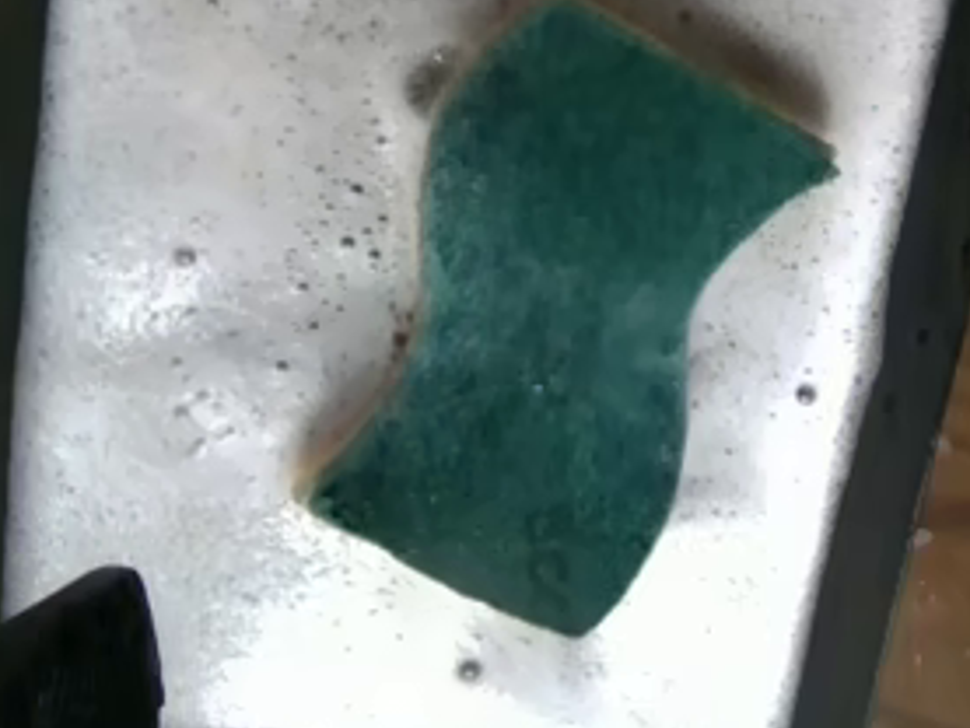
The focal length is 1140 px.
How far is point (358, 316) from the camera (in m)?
0.235
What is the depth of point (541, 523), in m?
0.231
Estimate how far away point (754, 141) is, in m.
0.222
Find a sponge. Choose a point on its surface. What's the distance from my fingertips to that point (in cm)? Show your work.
Where the fingertips would meet: at (596, 635), depth ≈ 9.5 cm
Sponge: at (572, 302), depth ≈ 22.4 cm
Ahead = object depth - fingertip depth = 22.4 - 9.5 = 12.9 cm
Right of the fingertips ≈ -0.6 cm
Down from the fingertips ≈ -2.0 cm
Straight-line distance = sqrt(ahead^2 + right^2 + down^2) = sqrt(12.9^2 + (-0.6)^2 + (-2.0)^2) = 13.1 cm
